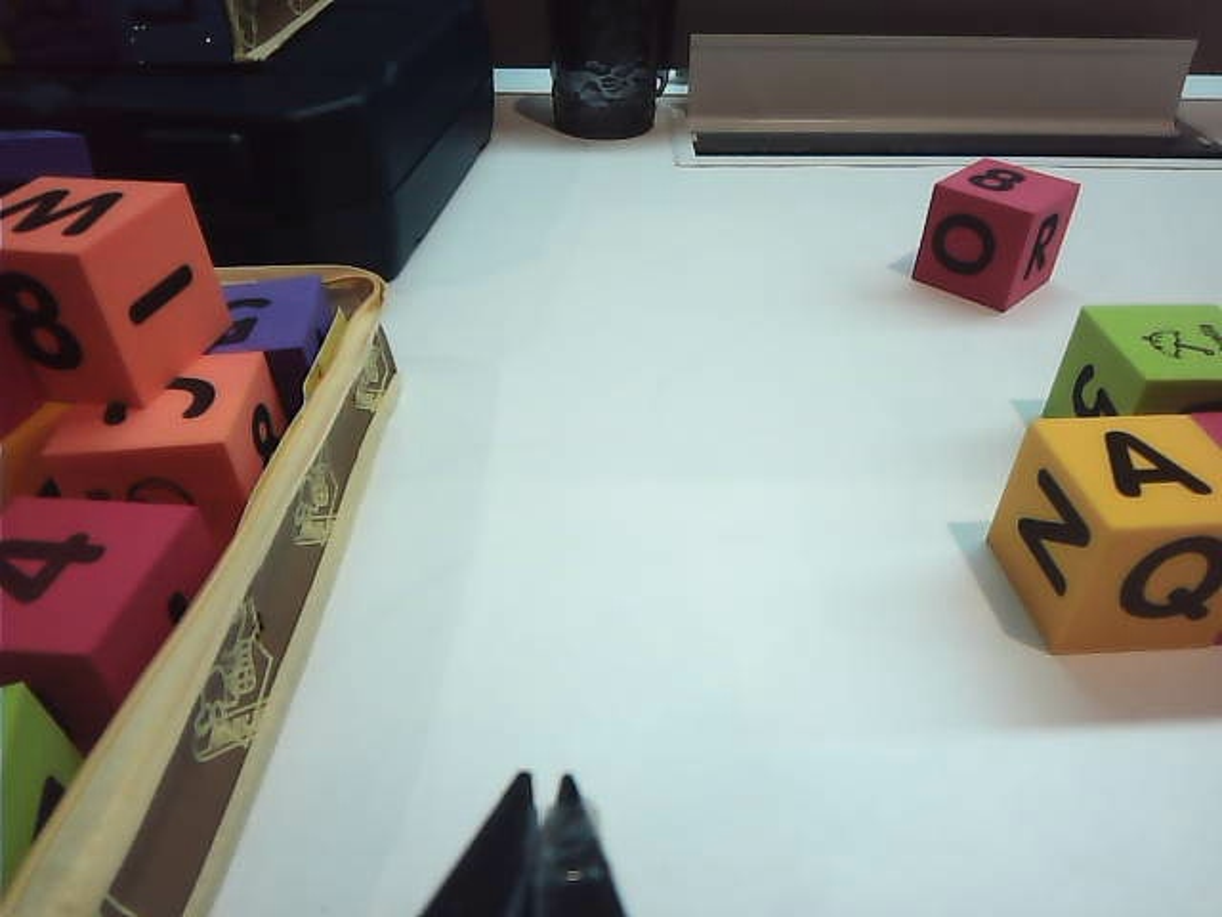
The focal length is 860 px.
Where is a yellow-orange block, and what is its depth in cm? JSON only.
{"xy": [1104, 533], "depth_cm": 23.1}
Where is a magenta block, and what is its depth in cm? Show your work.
Location: (999, 214)
Opposite edges: (972, 298), (1014, 165)
Apparent span = sqrt((1014 - 972)^2 + (298 - 165)^2) = 139 px
True span ≈ 6.9 cm
Distance = focal length * true span / apparent span = 860 * 6.9 / 139 = 42.7 cm
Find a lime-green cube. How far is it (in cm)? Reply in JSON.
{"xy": [1135, 358], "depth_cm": 29.5}
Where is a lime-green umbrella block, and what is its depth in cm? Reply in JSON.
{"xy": [41, 763], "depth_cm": 17.4}
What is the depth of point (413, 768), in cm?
22.6
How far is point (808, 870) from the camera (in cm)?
20.6
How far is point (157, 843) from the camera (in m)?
0.18
